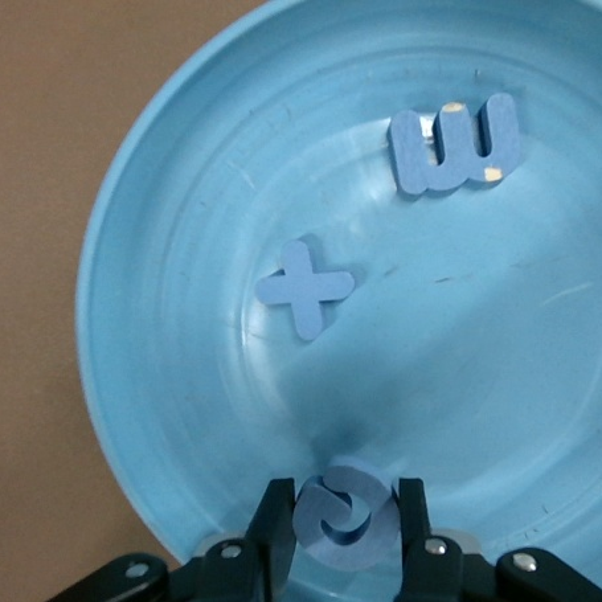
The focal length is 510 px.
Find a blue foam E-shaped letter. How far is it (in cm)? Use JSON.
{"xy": [418, 175], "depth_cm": 14.7}
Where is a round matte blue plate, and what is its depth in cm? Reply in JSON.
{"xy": [556, 340], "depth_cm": 16.4}
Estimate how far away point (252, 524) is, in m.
0.13
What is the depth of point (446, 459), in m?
0.17
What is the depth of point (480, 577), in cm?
11.2
